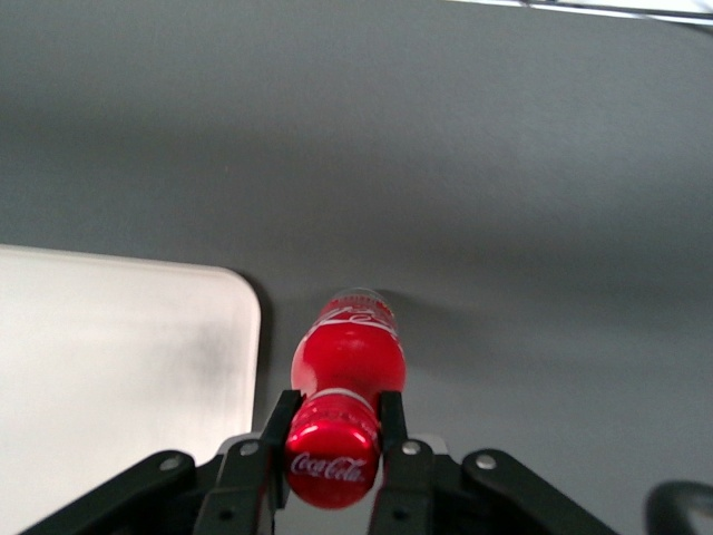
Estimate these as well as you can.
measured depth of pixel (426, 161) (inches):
12.8
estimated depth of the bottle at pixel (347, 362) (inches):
6.3
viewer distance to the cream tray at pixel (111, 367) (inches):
13.0
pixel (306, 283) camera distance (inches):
13.0
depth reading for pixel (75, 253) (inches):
12.7
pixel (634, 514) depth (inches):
14.1
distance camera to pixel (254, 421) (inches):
13.4
